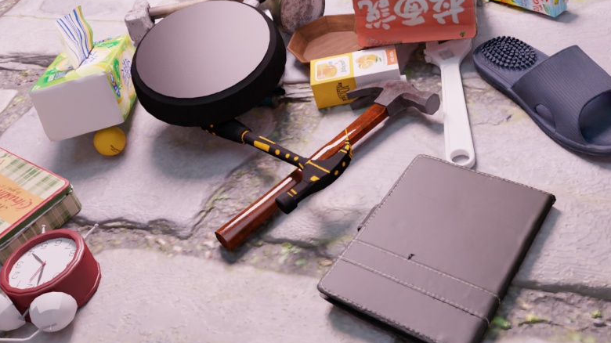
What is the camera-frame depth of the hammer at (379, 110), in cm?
84.2
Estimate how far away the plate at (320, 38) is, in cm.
104.9
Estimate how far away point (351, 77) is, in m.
0.938
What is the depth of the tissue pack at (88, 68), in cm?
99.0
